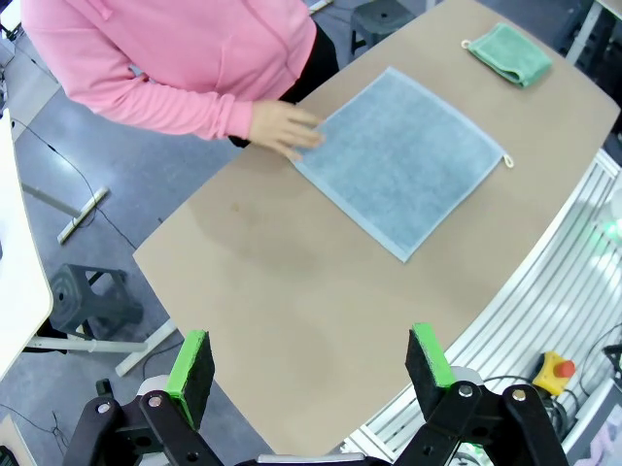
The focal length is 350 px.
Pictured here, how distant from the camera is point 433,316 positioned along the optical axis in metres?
0.607

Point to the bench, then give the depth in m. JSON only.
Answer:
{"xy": [291, 290], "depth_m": 0.668}

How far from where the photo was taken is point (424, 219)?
2.165 ft

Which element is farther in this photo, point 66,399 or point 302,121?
point 66,399

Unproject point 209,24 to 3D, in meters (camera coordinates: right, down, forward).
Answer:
(-0.182, -0.385, 0.533)

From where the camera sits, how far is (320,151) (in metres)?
0.740

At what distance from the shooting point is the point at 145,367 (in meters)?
1.605

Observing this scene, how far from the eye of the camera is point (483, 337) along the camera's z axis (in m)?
0.700

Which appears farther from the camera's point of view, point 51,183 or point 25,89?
point 25,89

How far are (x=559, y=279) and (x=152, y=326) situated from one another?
1.733 m

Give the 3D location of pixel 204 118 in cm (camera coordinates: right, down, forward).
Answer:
(-19.9, -22.6, 61.6)

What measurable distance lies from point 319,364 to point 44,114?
3.287m

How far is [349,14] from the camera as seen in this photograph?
2.019 m

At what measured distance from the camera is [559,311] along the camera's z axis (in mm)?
679

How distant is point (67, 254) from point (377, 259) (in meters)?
2.079

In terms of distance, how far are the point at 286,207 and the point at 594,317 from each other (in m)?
0.794

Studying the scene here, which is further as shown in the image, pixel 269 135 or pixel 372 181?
pixel 372 181

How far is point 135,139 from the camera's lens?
2025 mm
